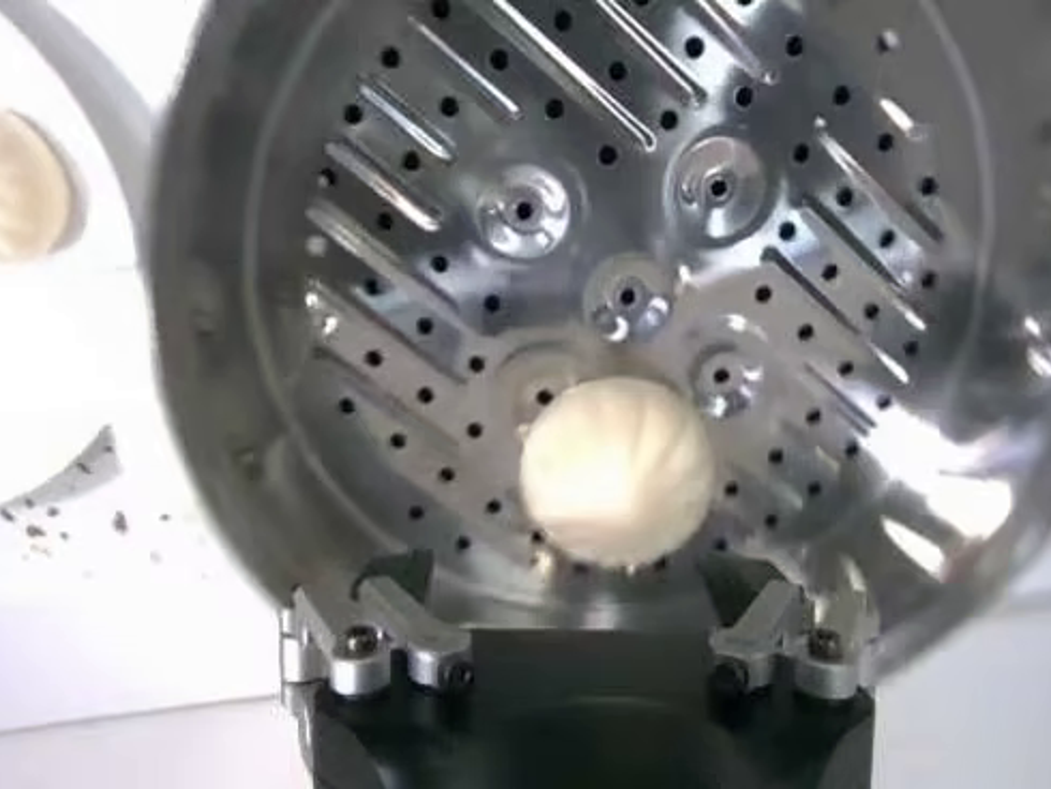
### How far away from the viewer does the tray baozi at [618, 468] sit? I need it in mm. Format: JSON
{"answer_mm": 250}

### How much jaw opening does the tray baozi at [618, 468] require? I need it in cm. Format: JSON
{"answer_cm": 7.4}

